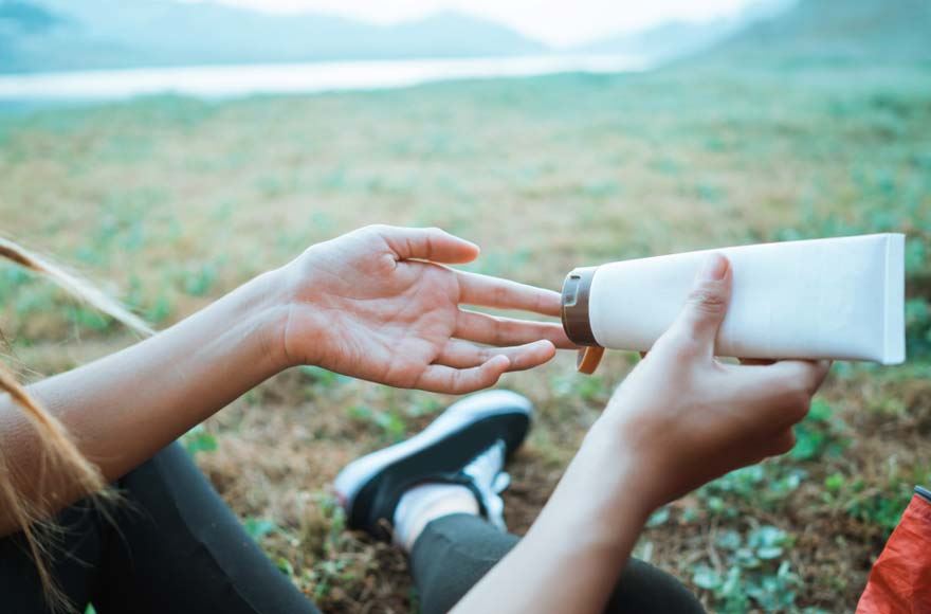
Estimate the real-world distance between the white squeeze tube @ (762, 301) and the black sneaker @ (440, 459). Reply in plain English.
approx 15.5 inches
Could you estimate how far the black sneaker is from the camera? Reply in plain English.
Roughly 32.1 inches.
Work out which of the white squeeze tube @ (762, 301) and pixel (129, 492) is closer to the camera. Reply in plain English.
The white squeeze tube @ (762, 301) is nearer.
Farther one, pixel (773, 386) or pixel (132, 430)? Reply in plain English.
Pixel (132, 430) is the more distant one.
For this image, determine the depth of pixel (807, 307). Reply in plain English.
18.9 inches from the camera.
